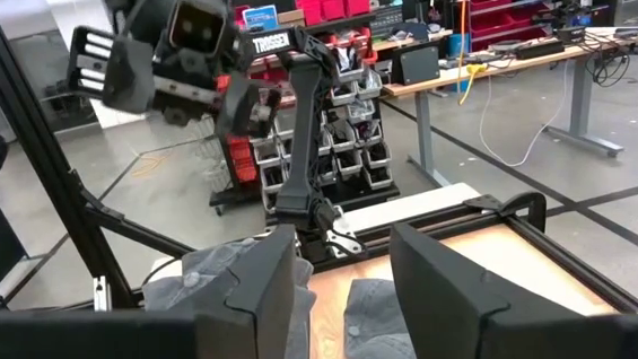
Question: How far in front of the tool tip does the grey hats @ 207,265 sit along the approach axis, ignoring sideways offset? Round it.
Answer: Approximately 11 inches.

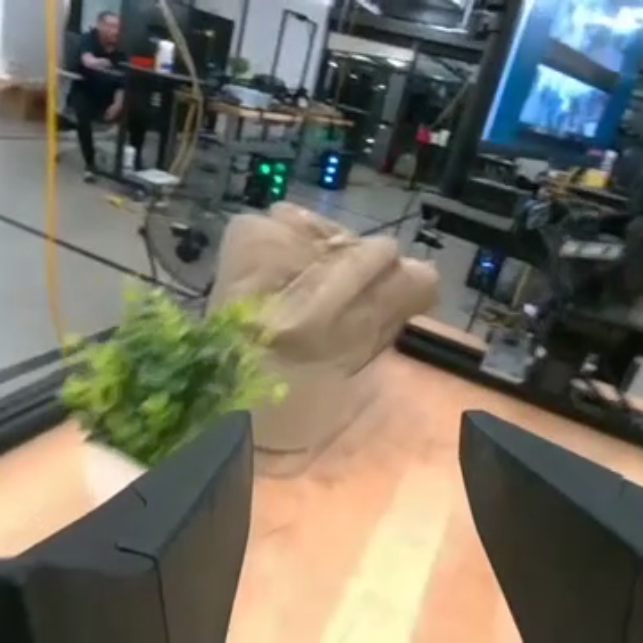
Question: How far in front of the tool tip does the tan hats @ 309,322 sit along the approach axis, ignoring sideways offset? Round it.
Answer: Approximately 14 inches.

